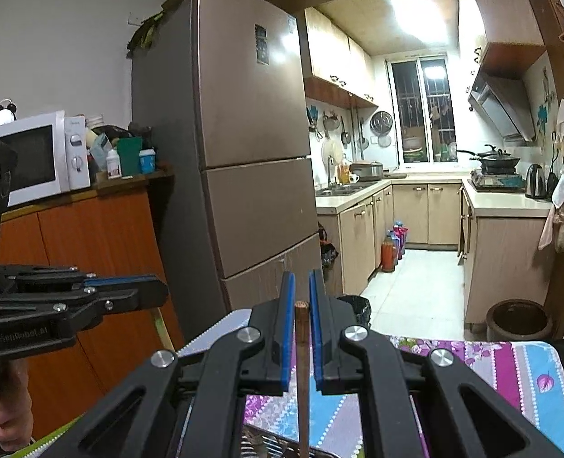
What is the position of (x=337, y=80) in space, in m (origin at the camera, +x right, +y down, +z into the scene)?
(0.430, -1.183, 1.964)

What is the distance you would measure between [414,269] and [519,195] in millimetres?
1305

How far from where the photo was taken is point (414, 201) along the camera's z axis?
8.772ft

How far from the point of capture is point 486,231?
114.3 cm

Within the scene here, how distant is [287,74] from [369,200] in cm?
137.2

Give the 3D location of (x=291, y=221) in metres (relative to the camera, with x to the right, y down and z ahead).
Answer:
(0.039, -0.032, 1.112)

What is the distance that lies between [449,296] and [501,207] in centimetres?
98.9

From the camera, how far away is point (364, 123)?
3144mm

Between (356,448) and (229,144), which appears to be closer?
(356,448)

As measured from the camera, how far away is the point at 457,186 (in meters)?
2.38

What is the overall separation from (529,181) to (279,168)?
4.985 ft

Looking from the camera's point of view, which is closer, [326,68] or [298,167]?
[298,167]

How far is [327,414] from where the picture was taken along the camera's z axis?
0.36 m

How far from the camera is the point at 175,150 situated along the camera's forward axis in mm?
889

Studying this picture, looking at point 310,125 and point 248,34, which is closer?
point 248,34

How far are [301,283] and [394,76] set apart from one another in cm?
300.4

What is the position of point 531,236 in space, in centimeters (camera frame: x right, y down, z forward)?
(127.4, 6.5, 100.0)

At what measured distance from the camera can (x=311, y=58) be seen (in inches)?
64.64

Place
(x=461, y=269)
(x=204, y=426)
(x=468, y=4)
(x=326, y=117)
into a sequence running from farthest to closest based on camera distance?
(x=326, y=117) > (x=461, y=269) > (x=468, y=4) > (x=204, y=426)

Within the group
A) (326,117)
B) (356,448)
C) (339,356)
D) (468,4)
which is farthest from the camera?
(326,117)

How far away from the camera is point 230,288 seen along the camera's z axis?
0.89 metres

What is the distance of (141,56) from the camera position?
971 mm

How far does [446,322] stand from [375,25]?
8.555ft
